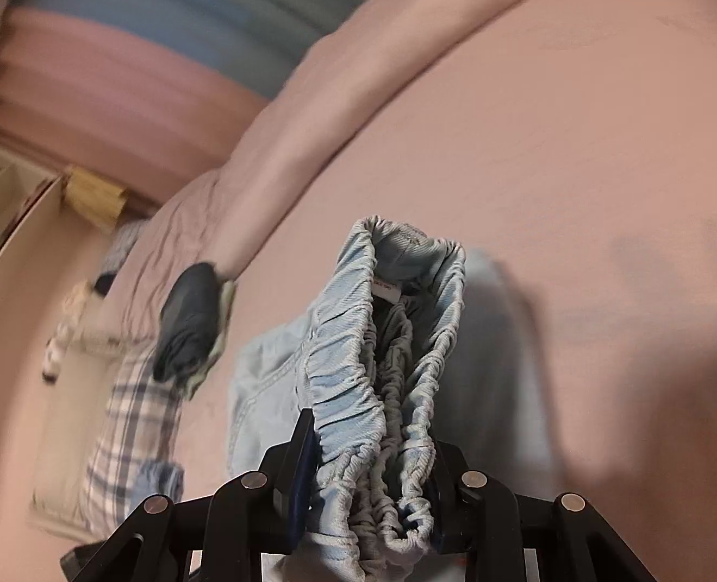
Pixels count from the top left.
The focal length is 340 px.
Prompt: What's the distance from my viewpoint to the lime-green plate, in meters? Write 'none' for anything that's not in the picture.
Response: none

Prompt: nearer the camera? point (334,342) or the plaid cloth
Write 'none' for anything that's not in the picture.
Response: Point (334,342).

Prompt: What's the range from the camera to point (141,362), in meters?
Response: Around 0.722 meters.

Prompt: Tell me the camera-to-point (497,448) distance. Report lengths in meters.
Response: Around 0.117 meters.

